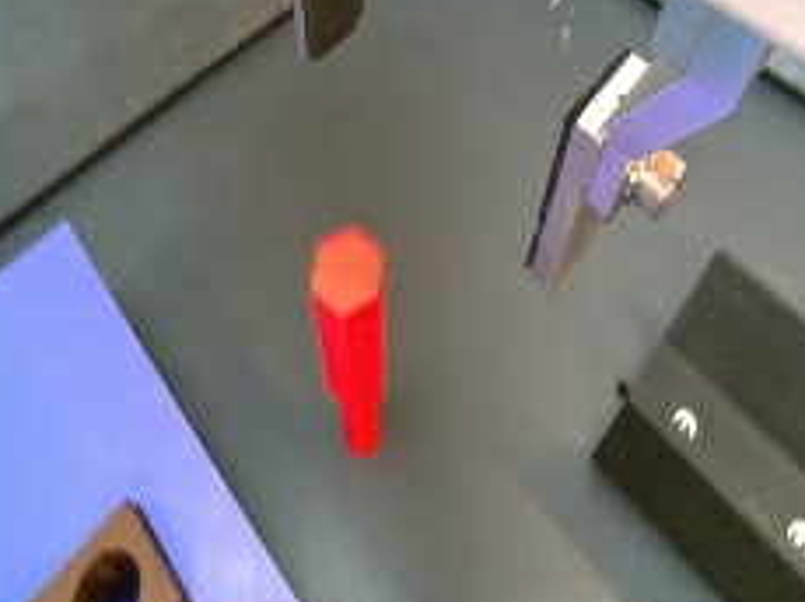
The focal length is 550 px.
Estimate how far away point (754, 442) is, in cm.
23.4
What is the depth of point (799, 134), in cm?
32.3
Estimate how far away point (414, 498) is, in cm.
23.0
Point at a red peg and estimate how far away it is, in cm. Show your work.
Position in the image: (348, 274)
Edges: (323, 341), (383, 341)
Apparent span = 383 - 323 = 60 px
Actual span ≈ 1.9 cm
Depth = focal length · actual span / apparent span = 550 · 1.9 / 60 = 17.4 cm
